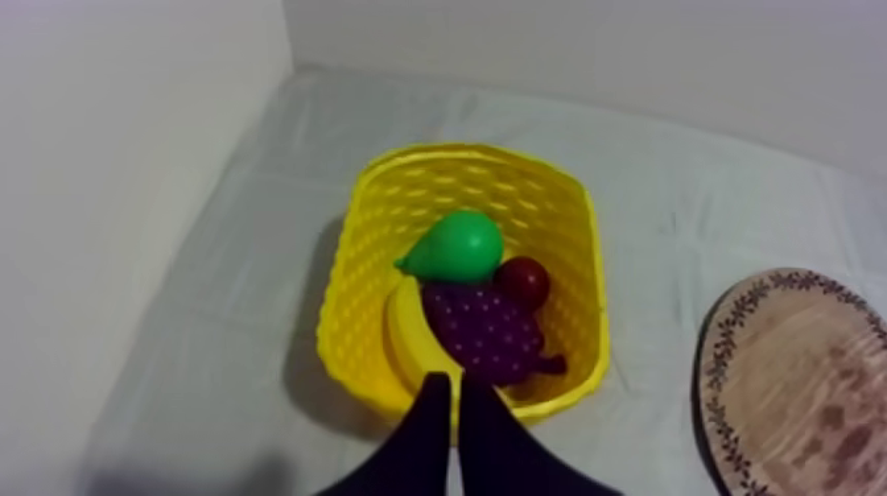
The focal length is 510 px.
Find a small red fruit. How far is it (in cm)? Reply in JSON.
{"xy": [522, 281], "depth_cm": 42.4}
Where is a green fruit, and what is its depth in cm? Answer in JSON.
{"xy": [454, 255], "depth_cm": 43.2}
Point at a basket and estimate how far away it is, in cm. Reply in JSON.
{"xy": [429, 180], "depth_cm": 44.2}
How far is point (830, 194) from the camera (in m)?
0.548
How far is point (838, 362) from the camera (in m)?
0.383
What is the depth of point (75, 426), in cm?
34.0
